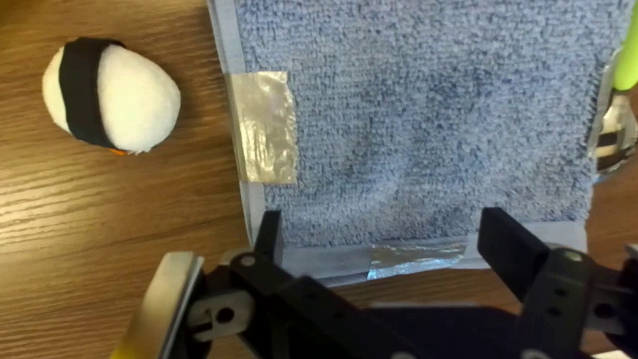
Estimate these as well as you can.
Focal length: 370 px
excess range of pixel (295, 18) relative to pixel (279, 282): 5.5 centimetres
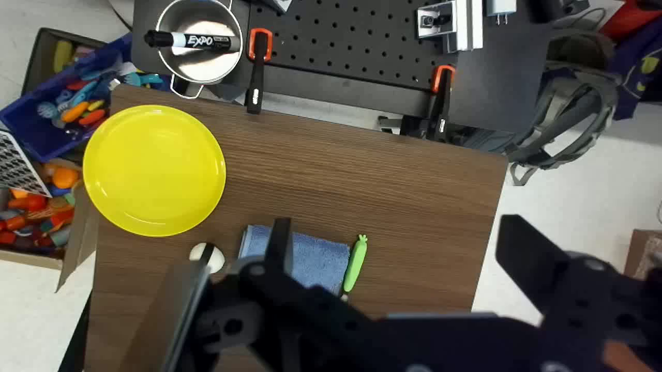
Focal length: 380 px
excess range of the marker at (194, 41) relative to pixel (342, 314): 40.7 centimetres
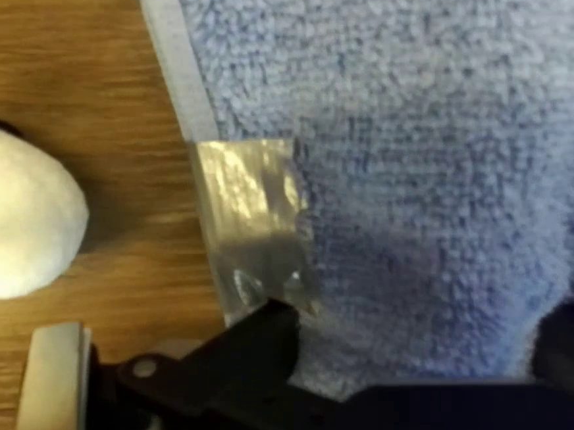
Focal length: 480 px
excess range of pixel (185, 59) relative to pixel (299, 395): 4.9 centimetres
